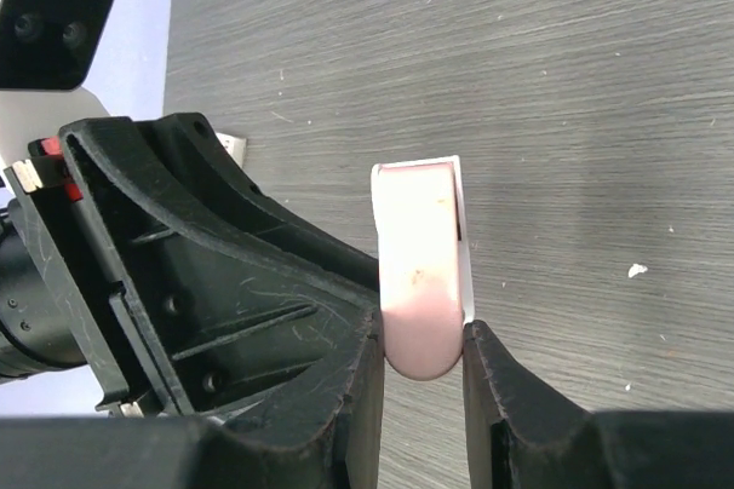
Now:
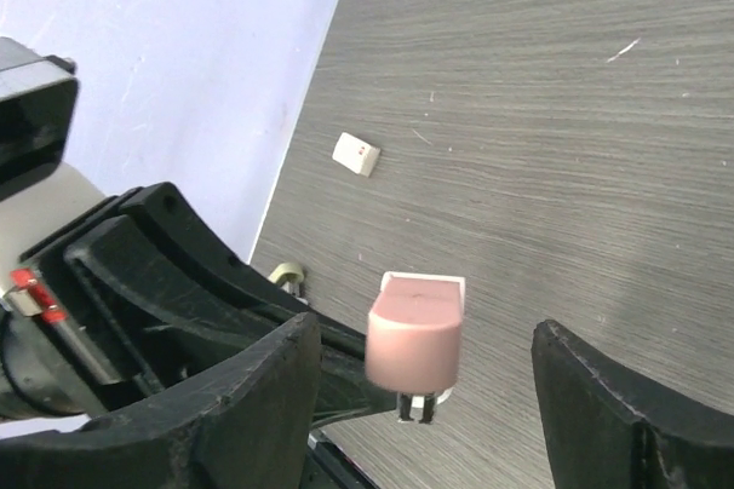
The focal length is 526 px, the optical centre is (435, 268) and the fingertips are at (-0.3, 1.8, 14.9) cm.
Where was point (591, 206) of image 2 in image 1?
[443, 142]
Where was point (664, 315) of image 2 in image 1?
[525, 226]
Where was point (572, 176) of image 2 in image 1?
[422, 118]
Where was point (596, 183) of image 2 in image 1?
[443, 120]
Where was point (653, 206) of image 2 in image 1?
[495, 128]
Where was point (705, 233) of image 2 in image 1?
[543, 140]
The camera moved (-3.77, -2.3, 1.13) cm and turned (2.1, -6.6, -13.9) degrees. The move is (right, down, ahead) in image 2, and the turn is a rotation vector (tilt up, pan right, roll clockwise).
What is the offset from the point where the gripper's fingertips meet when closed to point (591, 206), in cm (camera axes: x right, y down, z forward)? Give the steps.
In image 1: (443, 142)
Lens distortion: small
Corrected for the turn = (443, 142) rotated by (-2.1, 6.6, 13.9) degrees = (531, 174)
Disparity in x = 531 − 591 = -60 px
Pixels from centre = 531 − 435 = 96 px
Depth = (focal length × move right − pixels from centre × move ahead) ÷ disparity = (526 × (-3.77) − 96 × 1.13) ÷ (-60) = (-1983.02 − 108.48) ÷ (-60) = -2091.5 ÷ (-60) = 34.9 cm
Right of the camera = (x − centre x) × depth ÷ focal length = (591 − 435) × 34.9 ÷ 526 = 10.4 cm
Down from the camera = (y − centre y) × depth ÷ focal length = (206 − 268) × 34.9 ÷ 526 = -4.1 cm
Offset = (right, down, depth) − fingertips = (10.4, -4.1, 34.9) − (-0.3, 1.8, 14.9) = (10.7, -5.9, 20.0) cm
If I closed now, would that point be between the fingertips? no
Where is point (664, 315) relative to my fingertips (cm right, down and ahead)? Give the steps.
In image 1: (525, 226)
Lens distortion: small
Corrected for the turn = (525, 226) rotated by (-2.1, 6.6, 13.9) degrees = (594, 275)
Disparity in x = 594 − 664 = -70 px
Pixels from centre = 594 − 435 = 159 px
Depth = (focal length × move right − pixels from centre × move ahead) ÷ disparity = (526 × (-3.77) − 159 × 1.13) ÷ (-70) = (-1983.02 − 179.67) ÷ (-70) = -2162.69 ÷ (-70) = 30.9 cm
Right of the camera = (x − centre x) × depth ÷ focal length = (664 − 435) × 30.9 ÷ 526 = 13.5 cm
Down from the camera = (y − centre y) × depth ÷ focal length = (315 − 268) × 30.9 ÷ 526 = 2.8 cm
Offset = (right, down, depth) − fingertips = (13.5, 2.8, 30.9) − (-0.3, 1.8, 14.9) = (13.8, 1.0, 16.0) cm
If I closed now, would that point be between the fingertips? no
